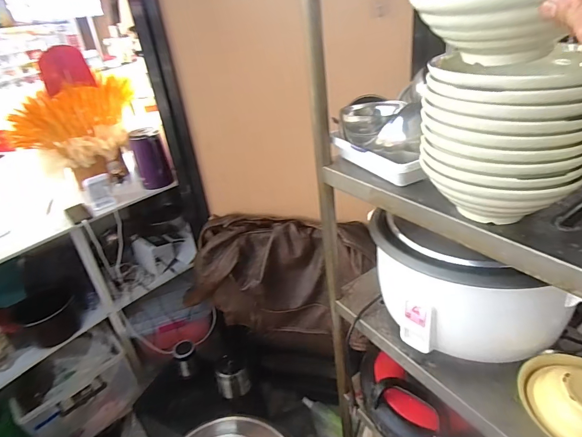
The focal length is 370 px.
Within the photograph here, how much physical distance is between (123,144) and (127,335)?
83.1 centimetres

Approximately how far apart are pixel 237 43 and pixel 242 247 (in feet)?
2.509

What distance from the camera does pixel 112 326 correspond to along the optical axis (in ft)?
5.224

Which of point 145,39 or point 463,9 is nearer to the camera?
point 463,9

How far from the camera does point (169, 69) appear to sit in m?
1.216

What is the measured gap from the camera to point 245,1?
1.248 metres

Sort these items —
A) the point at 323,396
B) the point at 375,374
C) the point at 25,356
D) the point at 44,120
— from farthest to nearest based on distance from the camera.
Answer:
the point at 323,396 > the point at 25,356 > the point at 44,120 > the point at 375,374

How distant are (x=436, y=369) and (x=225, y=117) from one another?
1097 millimetres

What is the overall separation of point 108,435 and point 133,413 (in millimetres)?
124

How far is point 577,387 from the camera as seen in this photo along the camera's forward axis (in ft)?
2.079

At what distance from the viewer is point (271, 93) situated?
148.7 centimetres

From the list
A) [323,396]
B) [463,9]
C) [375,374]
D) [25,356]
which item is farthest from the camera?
[323,396]

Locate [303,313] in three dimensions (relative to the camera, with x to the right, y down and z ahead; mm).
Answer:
(46, 371, 1467)

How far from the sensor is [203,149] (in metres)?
1.402

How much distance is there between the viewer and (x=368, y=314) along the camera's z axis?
3.089 feet

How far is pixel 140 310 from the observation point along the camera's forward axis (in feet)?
5.461

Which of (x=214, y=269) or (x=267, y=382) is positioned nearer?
(x=214, y=269)

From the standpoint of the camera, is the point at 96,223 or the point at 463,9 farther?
the point at 96,223

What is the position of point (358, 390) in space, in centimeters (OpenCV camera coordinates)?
(20.0, 51.1, 112.7)

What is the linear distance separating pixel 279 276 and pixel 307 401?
2.235ft

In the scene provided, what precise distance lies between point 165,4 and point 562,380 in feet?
4.457

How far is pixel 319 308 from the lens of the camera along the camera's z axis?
4.767 feet

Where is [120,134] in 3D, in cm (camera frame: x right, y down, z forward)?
(-69.9, -34.6, 146.5)
